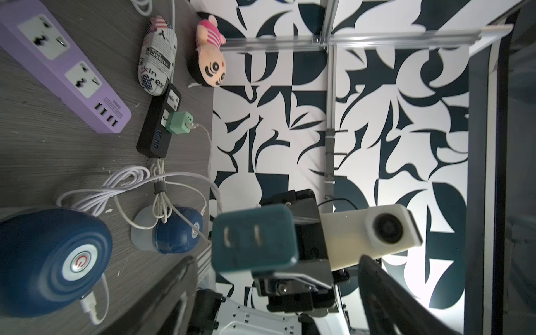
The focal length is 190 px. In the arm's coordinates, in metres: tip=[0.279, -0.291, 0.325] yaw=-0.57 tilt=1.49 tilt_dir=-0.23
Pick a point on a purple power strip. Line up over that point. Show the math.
Purple power strip: pixel (63, 66)
Going straight down, the gripper lands: left of the picture
Gap right in the picture ≈ 0.128 m
Gap up in the picture ≈ 0.140 m
Picture right, in the arm's axes = (cos(yaw), sin(yaw)) = (cos(-0.57), sin(-0.57)) = (0.842, -0.540)
Picture up, in the arm's axes = (-sin(yaw), cos(yaw)) = (0.540, 0.842)
Move = gap right · picture right + gap up · picture up = 0.128 · (0.842, -0.540) + 0.140 · (0.540, 0.842) = (0.183, 0.049) m
Goal = tip + move = (0.279, -0.291) + (0.183, 0.049) = (0.462, -0.242) m
Length of the move = √(0.183² + 0.049²) = 0.189 m
Lined up to begin with (within 0.02 m)? 0.189 ≥ 0.02, so no
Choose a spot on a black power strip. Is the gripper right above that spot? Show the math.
Black power strip: pixel (159, 125)
Going straight down, the gripper lands: left of the picture
Gap right in the picture ≈ 0.288 m
Gap up in the picture ≈ 0.082 m
Picture right, in the arm's axes = (cos(yaw), sin(yaw)) = (cos(-0.57), sin(-0.57)) = (0.842, -0.540)
Picture up, in the arm's axes = (-sin(yaw), cos(yaw)) = (0.540, 0.842)
Move = gap right · picture right + gap up · picture up = 0.288 · (0.842, -0.540) + 0.082 · (0.540, 0.842) = (0.287, -0.086) m
Goal = tip + move = (0.279, -0.291) + (0.287, -0.086) = (0.566, -0.377) m
Length of the move = √(0.287² + (-0.086)²) = 0.300 m
Lined up (within 0.02 m)? 0.300 ≥ 0.02, so no
